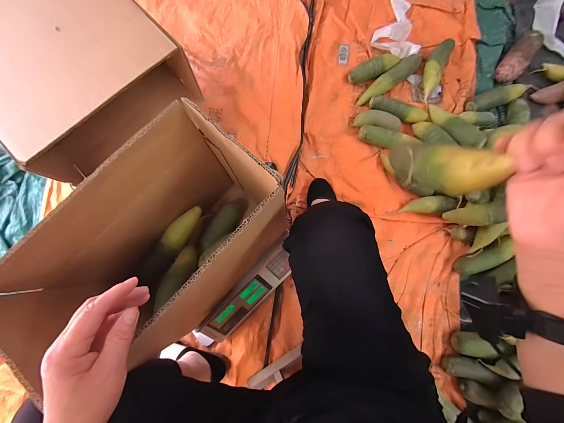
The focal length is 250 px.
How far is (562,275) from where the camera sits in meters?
0.202

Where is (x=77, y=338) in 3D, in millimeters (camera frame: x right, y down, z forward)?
(-176, 109, 213)

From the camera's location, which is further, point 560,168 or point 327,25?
point 327,25

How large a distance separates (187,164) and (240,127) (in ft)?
1.401

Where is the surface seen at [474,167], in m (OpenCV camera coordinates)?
(0.189, -0.043, 0.244)

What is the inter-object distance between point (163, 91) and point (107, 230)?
405 mm

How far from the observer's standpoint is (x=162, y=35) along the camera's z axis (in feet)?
1.519

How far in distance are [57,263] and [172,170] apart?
0.214 m

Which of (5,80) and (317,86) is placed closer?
(5,80)

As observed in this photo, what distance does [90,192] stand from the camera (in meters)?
0.319

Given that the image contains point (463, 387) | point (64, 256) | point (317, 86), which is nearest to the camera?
point (64, 256)

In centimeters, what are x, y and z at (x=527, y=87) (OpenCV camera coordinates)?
(83.6, -42.3, 84.4)

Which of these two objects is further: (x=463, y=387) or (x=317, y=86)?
(x=317, y=86)

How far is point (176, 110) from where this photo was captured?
330 millimetres

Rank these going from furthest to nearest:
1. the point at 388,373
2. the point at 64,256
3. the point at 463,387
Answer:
the point at 463,387, the point at 64,256, the point at 388,373

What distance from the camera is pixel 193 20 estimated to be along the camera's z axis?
0.931 meters

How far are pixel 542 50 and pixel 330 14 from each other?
772 millimetres

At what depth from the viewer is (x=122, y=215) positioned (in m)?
0.412

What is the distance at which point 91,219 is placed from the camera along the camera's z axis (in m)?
0.361

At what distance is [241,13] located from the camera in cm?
93.2

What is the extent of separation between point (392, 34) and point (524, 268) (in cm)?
93.0

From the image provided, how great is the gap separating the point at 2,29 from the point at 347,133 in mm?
821

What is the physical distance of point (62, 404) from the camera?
19.8cm
